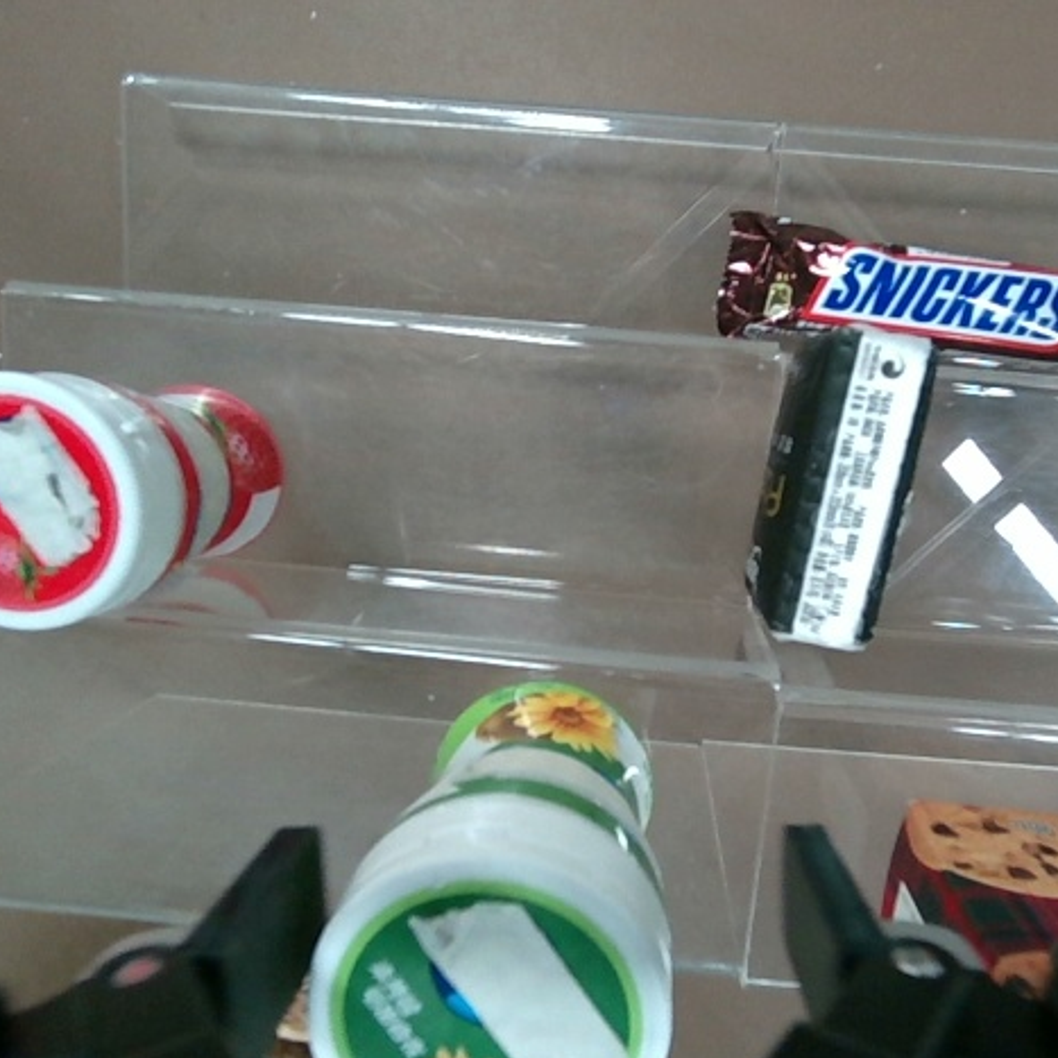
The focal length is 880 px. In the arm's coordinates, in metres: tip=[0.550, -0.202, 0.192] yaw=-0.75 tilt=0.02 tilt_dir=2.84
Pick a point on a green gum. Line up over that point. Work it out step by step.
Green gum: pixel (499, 929)
Going straight down, the gripper lands at: (556, 844)
Gap right in the image: about -0.005 m
Gap up in the image: about 0.004 m
Image right, in the arm's axes = (cos(yaw), sin(yaw)) = (cos(-0.75), sin(-0.75)) = (0.732, -0.682)
Image up, in the arm's axes = (-sin(yaw), cos(yaw)) = (0.682, 0.732)
Move = gap right * image right + gap up * image up = -0.005 * (0.732, -0.682) + 0.004 * (0.682, 0.732) = (-0.001, 0.006) m
Target = tip + move = (0.550, -0.202) + (-0.001, 0.006) = (0.549, -0.196) m
Length of the move = sqrt((-0.001)^2 + 0.006^2) = 0.006 m
Lined up already (within 0.02 m)? 0.006 < 0.02, so yes
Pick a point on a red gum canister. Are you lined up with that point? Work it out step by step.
Red gum canister: pixel (46, 497)
Going straight down, the gripper lands at: (556, 844)
Gap right in the image: about -0.106 m
Gap up in the image: about 0.061 m
Image right, in the arm's axes = (cos(yaw), sin(yaw)) = (cos(-0.75), sin(-0.75)) = (0.732, -0.682)
Image up, in the arm's axes = (-sin(yaw), cos(yaw)) = (0.682, 0.732)
Move = gap right * image right + gap up * image up = -0.106 * (0.732, -0.682) + 0.061 * (0.682, 0.732) = (-0.036, 0.117) m
Target = tip + move = (0.550, -0.202) + (-0.036, 0.117) = (0.514, -0.085) m
Length of the move = sqrt((-0.036)^2 + 0.117^2) = 0.122 m
Lined up (within 0.02 m)? 0.122 >= 0.02, so no
